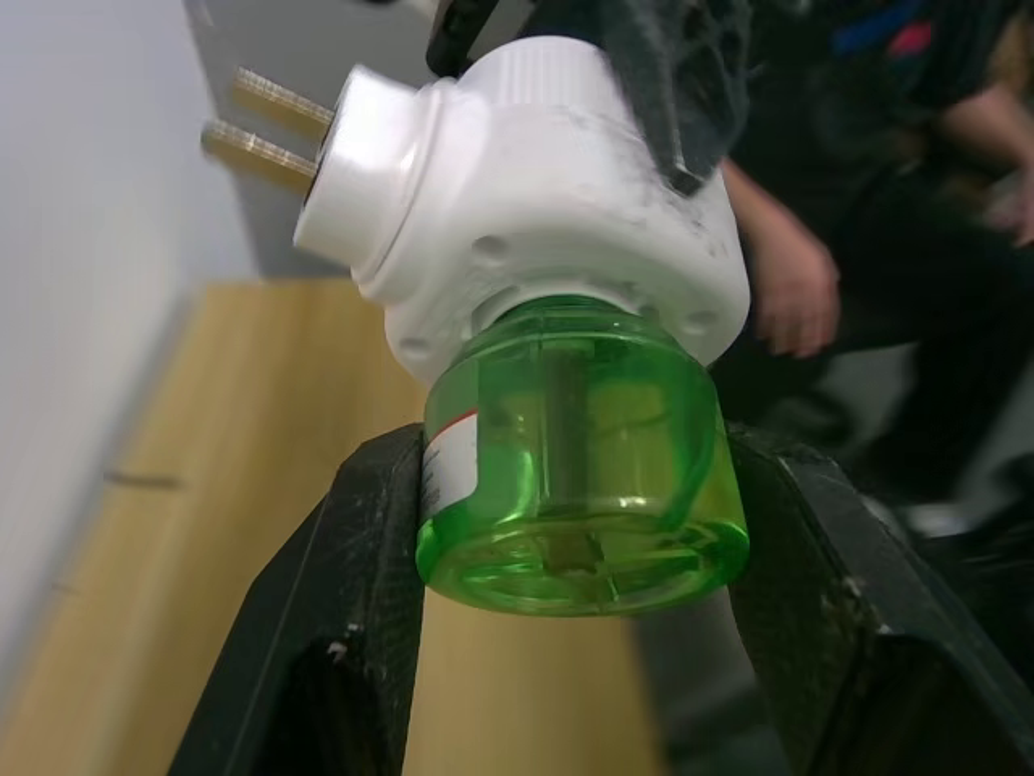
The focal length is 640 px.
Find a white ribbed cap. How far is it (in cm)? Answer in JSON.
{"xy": [372, 152], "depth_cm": 8.1}
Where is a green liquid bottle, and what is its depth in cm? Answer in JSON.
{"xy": [584, 497], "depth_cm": 6.4}
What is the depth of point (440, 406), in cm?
7.8
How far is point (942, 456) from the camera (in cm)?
85.8
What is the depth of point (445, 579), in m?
0.075
